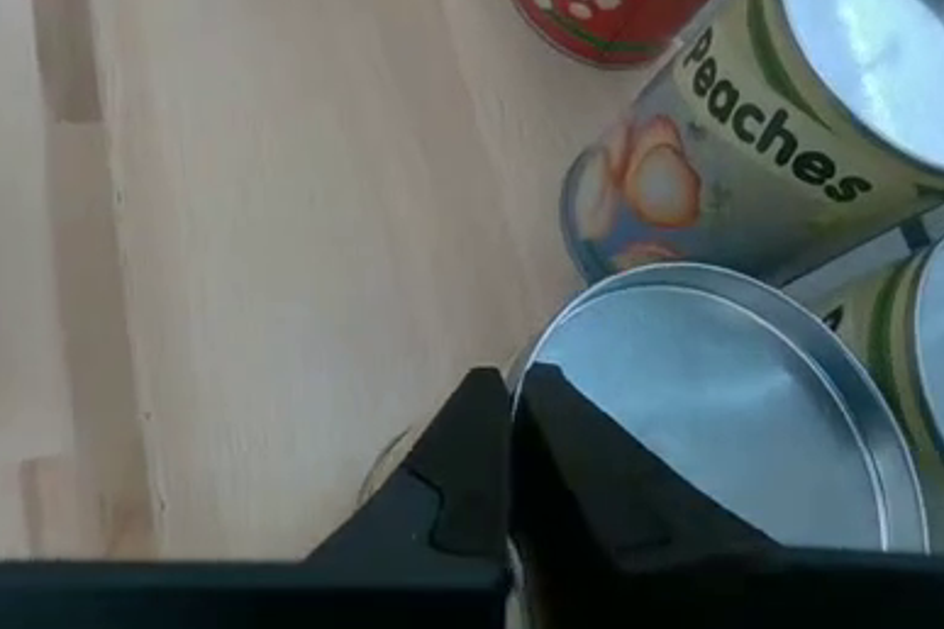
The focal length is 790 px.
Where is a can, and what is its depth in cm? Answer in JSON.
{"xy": [854, 96], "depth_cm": 15.0}
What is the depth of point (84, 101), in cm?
37.2
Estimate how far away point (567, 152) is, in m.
0.25
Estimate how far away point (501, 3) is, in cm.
26.3
